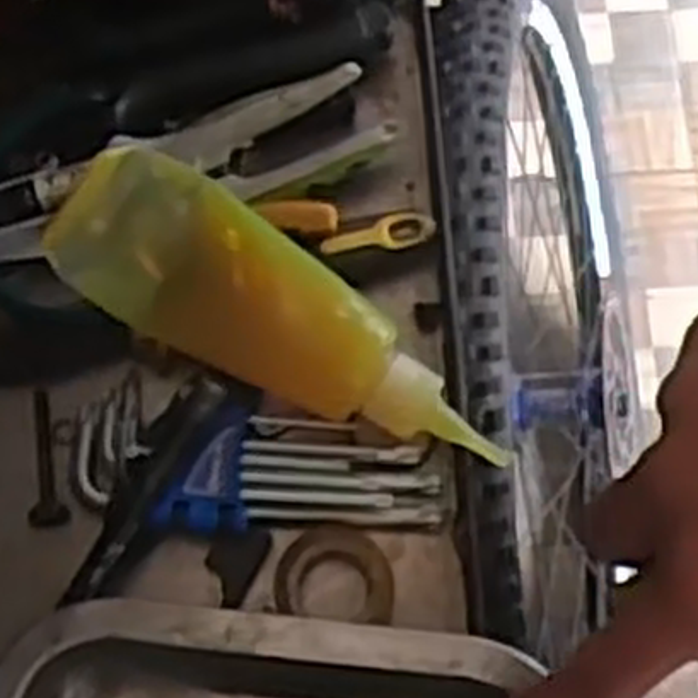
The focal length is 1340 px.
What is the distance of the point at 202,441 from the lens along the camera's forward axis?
0.47 m

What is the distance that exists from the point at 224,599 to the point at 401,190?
175mm

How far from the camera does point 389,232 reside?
1.657 ft

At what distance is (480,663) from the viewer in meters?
0.41

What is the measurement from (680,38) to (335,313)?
1.19 m

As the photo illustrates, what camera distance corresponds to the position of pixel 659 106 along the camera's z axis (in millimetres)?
1528

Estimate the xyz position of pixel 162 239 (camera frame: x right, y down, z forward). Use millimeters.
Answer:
(-68, -40, 487)

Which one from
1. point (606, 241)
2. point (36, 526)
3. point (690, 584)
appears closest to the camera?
point (690, 584)

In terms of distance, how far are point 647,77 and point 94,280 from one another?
3.839 ft

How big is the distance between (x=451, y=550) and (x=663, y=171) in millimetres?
1104

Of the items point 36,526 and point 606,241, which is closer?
point 36,526

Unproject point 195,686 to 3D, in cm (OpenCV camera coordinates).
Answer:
(-5.1, 11.1, 44.3)

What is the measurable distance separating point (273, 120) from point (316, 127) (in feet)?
0.09

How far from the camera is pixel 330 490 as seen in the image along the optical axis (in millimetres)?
486

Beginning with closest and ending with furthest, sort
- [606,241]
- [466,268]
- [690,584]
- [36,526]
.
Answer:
[690,584], [36,526], [466,268], [606,241]

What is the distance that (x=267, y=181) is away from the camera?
0.51 metres

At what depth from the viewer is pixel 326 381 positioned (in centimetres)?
47.4

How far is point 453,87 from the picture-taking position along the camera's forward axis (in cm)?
79.0

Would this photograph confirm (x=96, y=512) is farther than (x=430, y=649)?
Yes

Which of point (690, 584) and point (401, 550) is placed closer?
point (690, 584)

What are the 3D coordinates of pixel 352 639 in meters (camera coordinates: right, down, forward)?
(0.001, 0.088, 0.412)

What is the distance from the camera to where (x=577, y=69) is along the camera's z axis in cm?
117.4

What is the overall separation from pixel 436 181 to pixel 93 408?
0.540 ft
